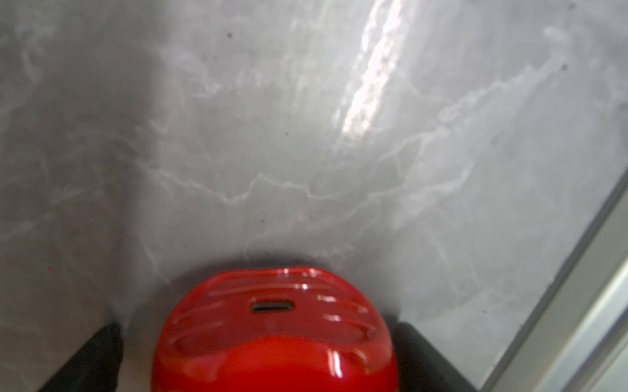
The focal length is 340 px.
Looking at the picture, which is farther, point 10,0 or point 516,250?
point 516,250

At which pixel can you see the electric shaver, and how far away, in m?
[273, 356], 0.068 m

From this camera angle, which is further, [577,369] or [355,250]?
[577,369]

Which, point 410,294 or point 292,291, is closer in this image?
point 292,291

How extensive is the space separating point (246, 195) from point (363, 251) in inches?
1.34

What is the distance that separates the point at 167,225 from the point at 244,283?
0.075 ft

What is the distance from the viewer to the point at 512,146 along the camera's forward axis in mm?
86

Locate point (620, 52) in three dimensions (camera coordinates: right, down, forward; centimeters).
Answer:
(6.3, -2.9, 8.0)

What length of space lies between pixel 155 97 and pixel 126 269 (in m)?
0.044

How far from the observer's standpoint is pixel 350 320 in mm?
79

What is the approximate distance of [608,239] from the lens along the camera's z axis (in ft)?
0.358

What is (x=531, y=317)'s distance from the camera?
12.1 centimetres

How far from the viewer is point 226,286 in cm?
8.0

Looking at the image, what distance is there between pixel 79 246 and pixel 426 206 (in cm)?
8.6

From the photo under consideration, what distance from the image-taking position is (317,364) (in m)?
0.069

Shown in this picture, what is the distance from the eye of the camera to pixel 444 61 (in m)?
0.073

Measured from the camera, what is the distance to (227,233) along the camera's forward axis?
8.3cm

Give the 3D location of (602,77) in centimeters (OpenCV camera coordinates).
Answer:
(6.1, -2.5, 8.2)
